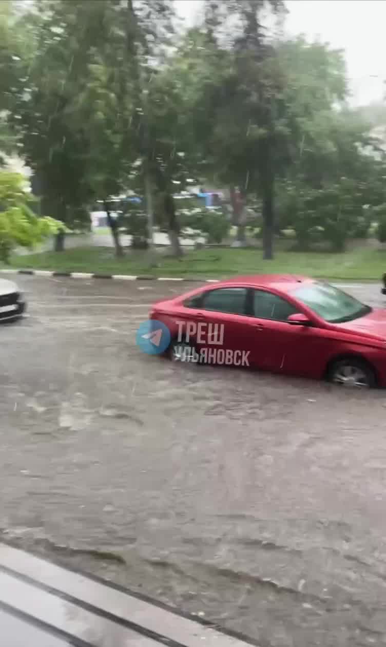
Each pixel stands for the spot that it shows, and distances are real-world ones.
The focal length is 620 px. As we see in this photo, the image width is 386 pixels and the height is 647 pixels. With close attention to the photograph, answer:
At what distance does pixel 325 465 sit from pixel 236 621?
204 centimetres

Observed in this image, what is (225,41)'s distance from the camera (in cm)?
1662

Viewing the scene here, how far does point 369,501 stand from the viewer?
426 cm

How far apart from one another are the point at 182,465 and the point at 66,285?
1155 cm

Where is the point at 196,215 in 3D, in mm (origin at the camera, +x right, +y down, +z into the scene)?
(122, -3395, 19688)

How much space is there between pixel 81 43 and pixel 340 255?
8.80 meters

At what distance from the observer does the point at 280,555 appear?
12.0 feet

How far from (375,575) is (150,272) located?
14400 mm

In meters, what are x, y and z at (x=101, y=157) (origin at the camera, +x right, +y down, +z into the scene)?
(-2.63, -4.79, 17.98)

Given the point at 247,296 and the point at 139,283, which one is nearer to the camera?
the point at 247,296

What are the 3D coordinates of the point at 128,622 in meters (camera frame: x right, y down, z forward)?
(-0.31, 1.45, 3.02)

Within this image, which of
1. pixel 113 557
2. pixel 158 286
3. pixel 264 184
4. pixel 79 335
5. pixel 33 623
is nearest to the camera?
pixel 33 623

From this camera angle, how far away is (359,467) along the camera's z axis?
484 centimetres

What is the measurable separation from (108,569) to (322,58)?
1812 cm

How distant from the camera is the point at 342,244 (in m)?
17.2

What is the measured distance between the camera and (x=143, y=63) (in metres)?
16.2

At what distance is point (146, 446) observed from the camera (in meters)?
5.39

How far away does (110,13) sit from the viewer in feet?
50.2

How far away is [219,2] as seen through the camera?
16156 mm

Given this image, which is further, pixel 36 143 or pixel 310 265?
pixel 36 143

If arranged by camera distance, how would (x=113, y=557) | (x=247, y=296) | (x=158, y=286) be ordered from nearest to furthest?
(x=113, y=557)
(x=247, y=296)
(x=158, y=286)

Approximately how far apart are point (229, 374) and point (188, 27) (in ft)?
40.1

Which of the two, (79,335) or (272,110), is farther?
(272,110)
